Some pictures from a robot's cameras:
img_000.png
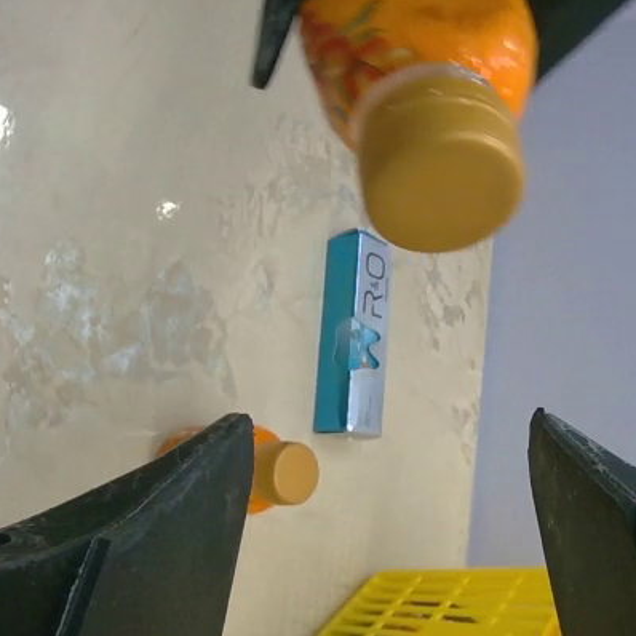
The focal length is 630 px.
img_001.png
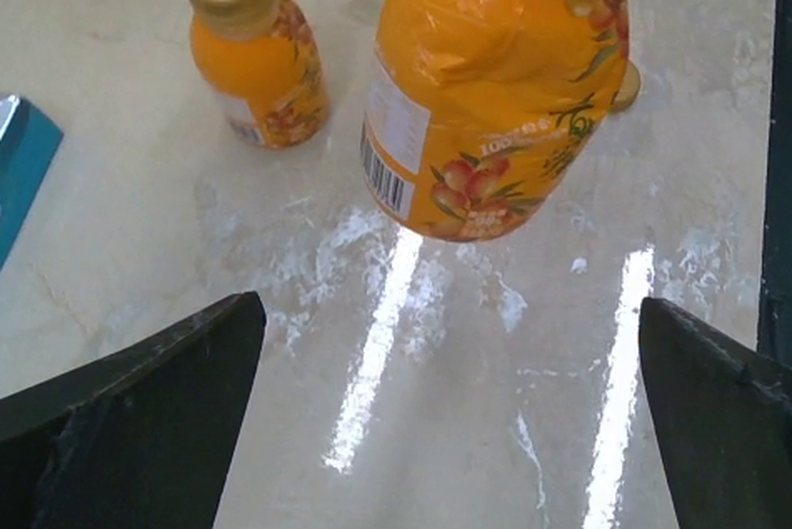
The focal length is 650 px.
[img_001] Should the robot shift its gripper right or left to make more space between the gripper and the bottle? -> Right.
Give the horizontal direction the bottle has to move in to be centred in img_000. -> Left.
